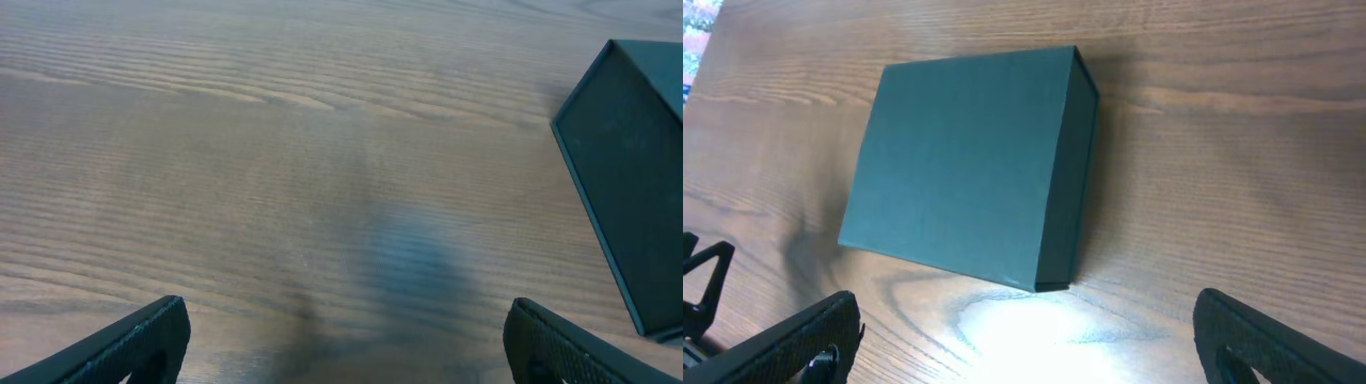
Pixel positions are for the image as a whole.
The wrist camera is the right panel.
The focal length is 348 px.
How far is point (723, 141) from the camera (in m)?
0.629
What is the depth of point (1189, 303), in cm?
26.0
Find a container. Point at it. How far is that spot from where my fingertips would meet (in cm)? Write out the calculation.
Where the fingertips would meet: at (1020, 317), depth ≈ 9.5 cm
Container: at (971, 165), depth ≈ 26.8 cm
Forward = object depth - fingertip depth = 26.8 - 9.5 = 17.3 cm
Right of the fingertips ≈ -3.8 cm
Down from the fingertips ≈ -5.4 cm
Distance = √(forward² + right² + down²) = √(17.3² + (-3.8)² + (-5.4)²) = 18.5 cm
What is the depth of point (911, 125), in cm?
30.6
